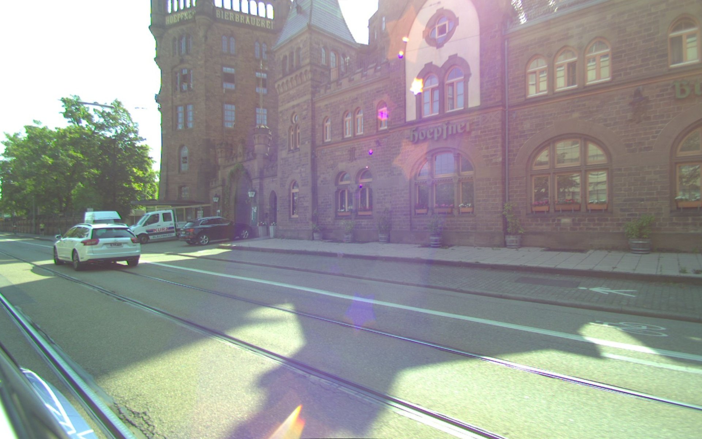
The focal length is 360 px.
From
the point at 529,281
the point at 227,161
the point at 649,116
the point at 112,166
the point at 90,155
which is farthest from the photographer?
the point at 112,166

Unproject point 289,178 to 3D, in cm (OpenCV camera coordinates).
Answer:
(-339, -235, 2210)

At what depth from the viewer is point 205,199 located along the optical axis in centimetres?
3289

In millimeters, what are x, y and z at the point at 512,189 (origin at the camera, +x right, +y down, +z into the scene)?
(6279, -1046, 13691)

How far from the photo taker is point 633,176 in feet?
37.2

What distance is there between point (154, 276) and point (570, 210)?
13.5 metres

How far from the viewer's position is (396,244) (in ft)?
54.2

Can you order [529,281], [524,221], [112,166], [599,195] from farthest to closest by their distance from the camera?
[112,166] > [524,221] > [599,195] > [529,281]

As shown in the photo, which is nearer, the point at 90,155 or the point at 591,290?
the point at 591,290

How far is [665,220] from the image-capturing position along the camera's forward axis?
10.8m

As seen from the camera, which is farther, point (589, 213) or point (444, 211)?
point (444, 211)

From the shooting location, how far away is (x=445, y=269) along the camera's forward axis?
34.7ft

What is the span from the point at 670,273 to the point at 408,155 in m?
10.1

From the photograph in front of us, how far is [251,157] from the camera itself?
26.8m

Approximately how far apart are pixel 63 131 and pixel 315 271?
56.9 m

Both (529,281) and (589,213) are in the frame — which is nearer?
(529,281)

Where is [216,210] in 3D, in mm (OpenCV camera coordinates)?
(-10799, -588, 30577)

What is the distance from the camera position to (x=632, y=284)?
25.8ft

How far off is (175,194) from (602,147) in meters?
33.2

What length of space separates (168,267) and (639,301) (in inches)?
503

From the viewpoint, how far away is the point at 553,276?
8938mm

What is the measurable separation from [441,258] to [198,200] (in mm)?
27068

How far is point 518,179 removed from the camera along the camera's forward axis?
1358 cm
